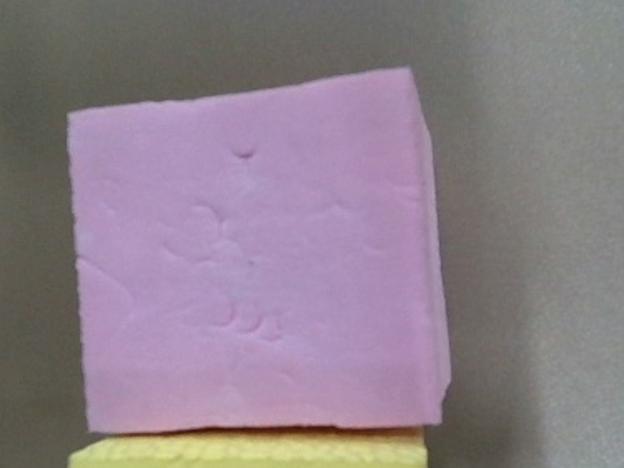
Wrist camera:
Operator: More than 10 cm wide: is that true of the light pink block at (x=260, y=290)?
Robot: no
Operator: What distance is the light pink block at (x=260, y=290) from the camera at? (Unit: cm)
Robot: 11.0
